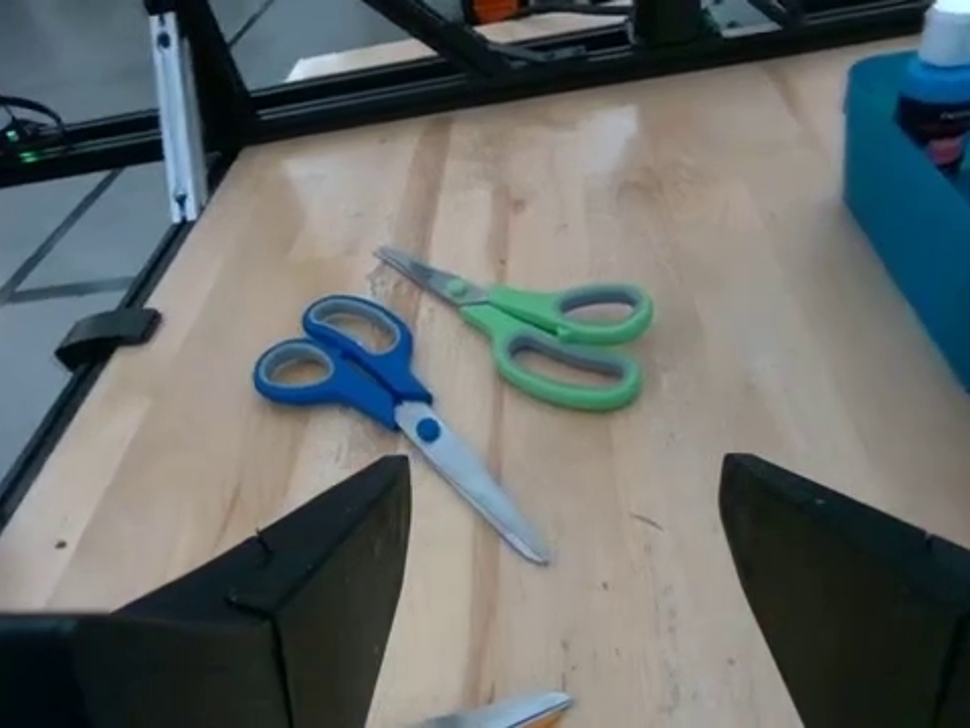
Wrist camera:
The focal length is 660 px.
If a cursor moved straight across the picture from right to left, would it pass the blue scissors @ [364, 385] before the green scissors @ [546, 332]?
no

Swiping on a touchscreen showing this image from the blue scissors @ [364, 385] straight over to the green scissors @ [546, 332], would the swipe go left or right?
right

